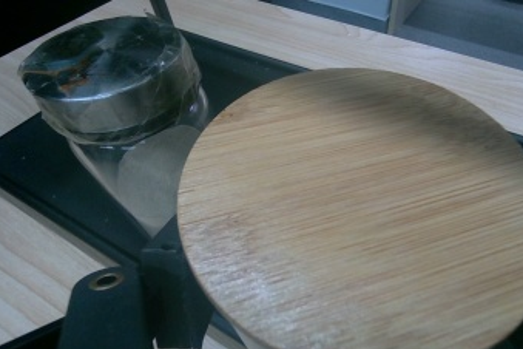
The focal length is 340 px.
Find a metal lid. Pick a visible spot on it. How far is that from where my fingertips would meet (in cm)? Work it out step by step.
Where the fingertips would meet: pixel (339, 204), depth ≈ 11.2 cm
Metal lid: pixel (111, 74), depth ≈ 11.0 cm
Ahead = object depth - fingertip depth = 11.0 - 11.2 = -0.2 cm
Right of the fingertips ≈ -7.5 cm
Down from the fingertips ≈ -4.3 cm
Straight-line distance = √(ahead² + right² + down²) = √((-0.2)² + (-7.5)² + (-4.3)²) = 8.6 cm
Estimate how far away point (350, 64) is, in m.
0.32
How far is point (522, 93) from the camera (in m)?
0.29
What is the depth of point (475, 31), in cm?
139.3
